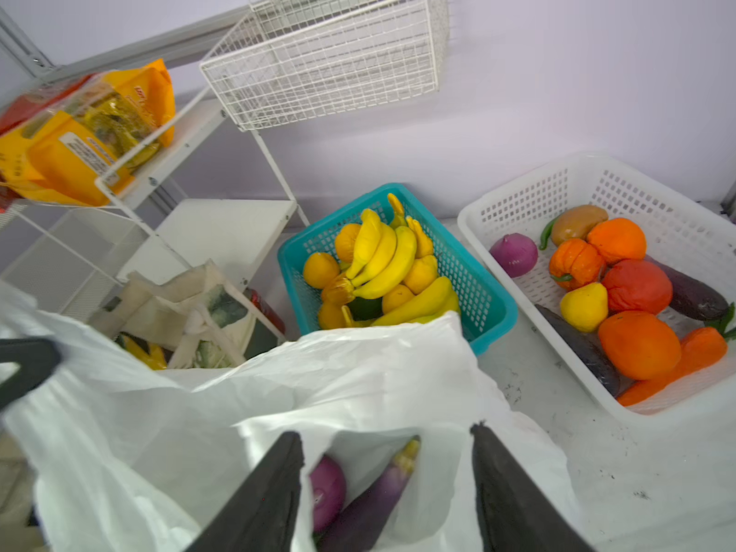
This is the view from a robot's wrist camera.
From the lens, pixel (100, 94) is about 32 centimeters away.
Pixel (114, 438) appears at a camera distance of 19 centimeters.
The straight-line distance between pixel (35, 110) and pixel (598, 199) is 78 centimeters.
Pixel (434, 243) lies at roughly 51 centimeters from the camera.
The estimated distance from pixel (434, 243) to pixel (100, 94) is 44 centimeters.
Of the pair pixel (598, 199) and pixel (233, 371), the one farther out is pixel (598, 199).
